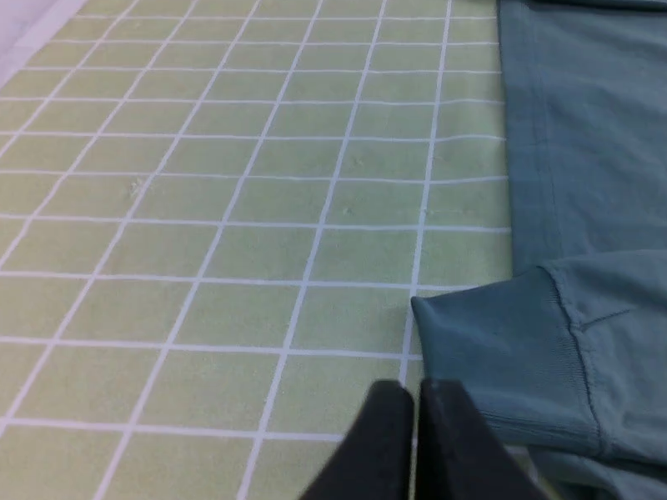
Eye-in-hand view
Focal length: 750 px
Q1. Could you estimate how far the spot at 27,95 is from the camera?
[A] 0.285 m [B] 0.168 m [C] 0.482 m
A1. C

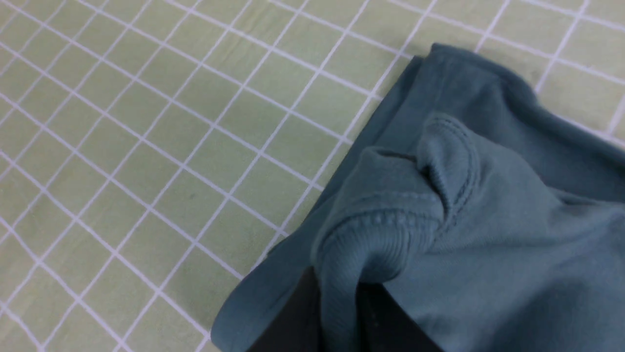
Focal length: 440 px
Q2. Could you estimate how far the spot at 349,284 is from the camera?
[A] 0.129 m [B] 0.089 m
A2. B

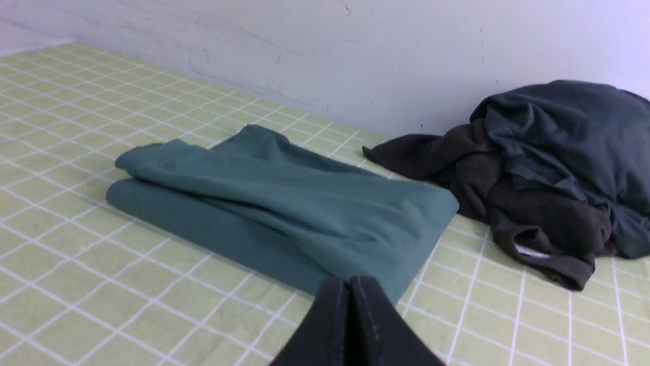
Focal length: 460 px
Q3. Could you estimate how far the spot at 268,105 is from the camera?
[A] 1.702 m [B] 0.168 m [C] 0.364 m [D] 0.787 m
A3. D

